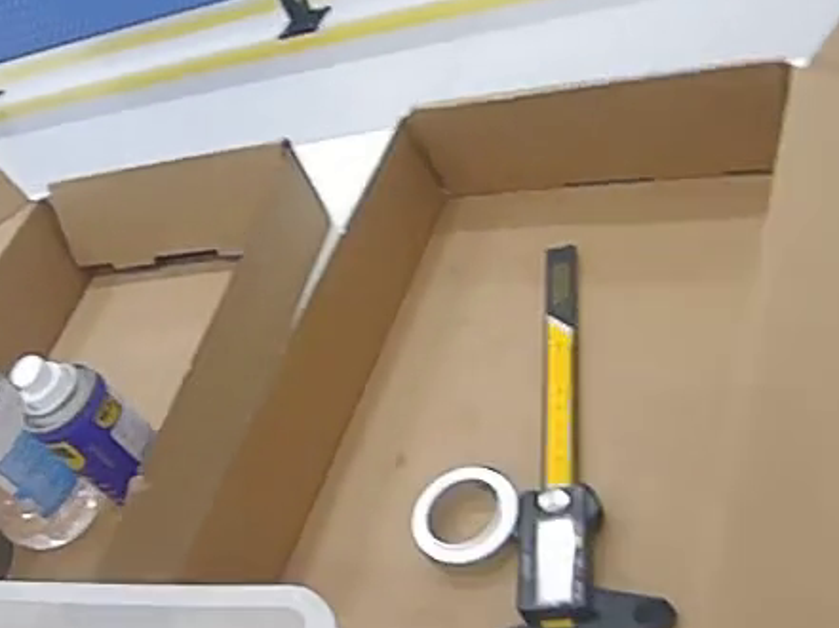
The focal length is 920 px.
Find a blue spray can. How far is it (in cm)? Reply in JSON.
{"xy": [69, 402], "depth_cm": 43.9}
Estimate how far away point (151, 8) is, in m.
2.98
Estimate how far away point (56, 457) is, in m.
0.49
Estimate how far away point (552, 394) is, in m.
0.44
